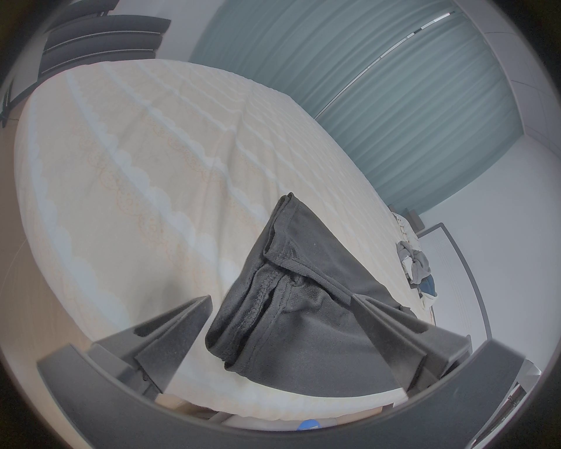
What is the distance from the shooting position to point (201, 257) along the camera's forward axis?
10.3 cm

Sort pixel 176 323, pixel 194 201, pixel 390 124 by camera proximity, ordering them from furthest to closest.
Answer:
pixel 390 124
pixel 194 201
pixel 176 323

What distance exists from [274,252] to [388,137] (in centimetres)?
172.1

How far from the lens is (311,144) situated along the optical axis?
470mm

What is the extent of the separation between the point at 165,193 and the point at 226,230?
0.061 metres

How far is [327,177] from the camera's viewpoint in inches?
15.40

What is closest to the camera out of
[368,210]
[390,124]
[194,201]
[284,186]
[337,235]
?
[194,201]

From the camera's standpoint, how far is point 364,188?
0.722 m

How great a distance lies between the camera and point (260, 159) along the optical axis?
8.82 inches

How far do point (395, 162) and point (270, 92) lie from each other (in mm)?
1429

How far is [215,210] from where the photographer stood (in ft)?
0.428

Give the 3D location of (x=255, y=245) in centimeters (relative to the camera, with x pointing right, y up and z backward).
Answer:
(-2.3, -2.0, -14.3)

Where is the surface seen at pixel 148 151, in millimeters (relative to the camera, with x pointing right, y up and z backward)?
(-124, 69, -108)

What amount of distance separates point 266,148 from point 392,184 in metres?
1.788

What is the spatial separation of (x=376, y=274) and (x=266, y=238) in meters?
0.296

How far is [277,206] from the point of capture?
0.191 meters

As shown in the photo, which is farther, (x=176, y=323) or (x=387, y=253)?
(x=387, y=253)

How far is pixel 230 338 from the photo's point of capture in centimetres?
8.3

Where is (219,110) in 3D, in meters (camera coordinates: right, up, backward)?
(-0.110, 0.208, -0.226)

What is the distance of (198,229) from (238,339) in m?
0.087

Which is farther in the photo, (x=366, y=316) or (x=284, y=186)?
(x=284, y=186)

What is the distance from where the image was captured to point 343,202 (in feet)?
1.237

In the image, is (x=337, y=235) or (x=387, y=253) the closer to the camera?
(x=337, y=235)
